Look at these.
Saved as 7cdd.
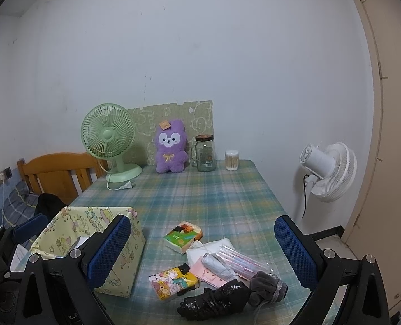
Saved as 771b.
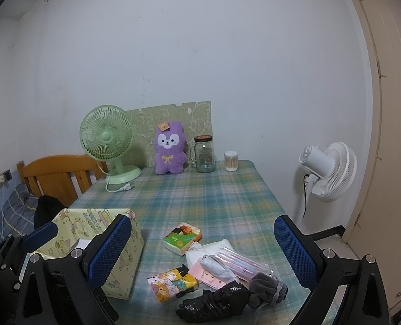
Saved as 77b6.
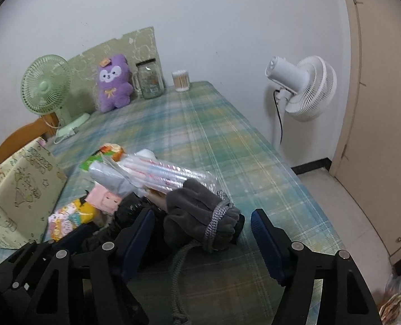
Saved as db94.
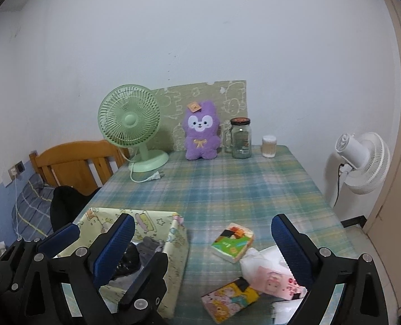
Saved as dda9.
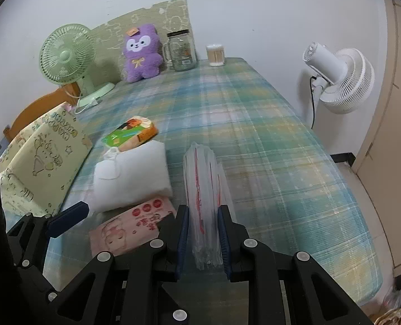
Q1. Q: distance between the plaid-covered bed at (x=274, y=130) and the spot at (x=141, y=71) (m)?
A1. 0.493 meters

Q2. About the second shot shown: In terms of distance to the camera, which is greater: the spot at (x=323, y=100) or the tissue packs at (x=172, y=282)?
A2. the spot at (x=323, y=100)

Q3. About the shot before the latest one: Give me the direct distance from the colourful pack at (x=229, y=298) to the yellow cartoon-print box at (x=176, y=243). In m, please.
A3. 0.116 meters

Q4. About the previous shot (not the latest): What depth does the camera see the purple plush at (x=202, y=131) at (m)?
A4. 0.612 meters

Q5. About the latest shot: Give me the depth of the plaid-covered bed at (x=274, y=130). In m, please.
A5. 0.209 meters

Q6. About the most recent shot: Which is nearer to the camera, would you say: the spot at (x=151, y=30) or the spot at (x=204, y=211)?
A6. the spot at (x=204, y=211)

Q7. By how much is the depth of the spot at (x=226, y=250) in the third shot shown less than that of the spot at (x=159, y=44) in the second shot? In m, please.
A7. 0.492 meters

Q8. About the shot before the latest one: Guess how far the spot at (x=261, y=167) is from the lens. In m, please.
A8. 0.548 meters

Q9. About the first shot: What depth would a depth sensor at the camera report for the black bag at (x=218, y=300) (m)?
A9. 0.186 meters

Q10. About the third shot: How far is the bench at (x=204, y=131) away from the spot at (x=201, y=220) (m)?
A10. 0.202 meters

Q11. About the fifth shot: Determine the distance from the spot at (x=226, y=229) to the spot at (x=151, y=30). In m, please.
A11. 0.652 meters

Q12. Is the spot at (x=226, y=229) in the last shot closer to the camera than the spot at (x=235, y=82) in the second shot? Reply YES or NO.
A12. YES

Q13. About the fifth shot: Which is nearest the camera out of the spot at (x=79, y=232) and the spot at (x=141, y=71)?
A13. the spot at (x=79, y=232)

